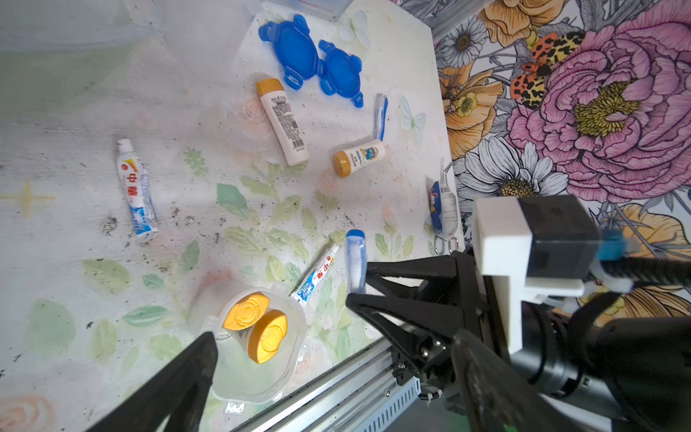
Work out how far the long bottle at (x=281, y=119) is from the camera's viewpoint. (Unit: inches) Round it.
14 inches.

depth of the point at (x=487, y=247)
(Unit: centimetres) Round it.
12 centimetres.

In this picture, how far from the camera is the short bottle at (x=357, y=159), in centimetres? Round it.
44 centimetres.

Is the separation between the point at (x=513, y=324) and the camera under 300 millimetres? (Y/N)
Y.

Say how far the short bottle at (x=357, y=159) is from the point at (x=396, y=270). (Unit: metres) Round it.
0.28 metres.

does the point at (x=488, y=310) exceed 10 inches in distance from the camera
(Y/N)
N.

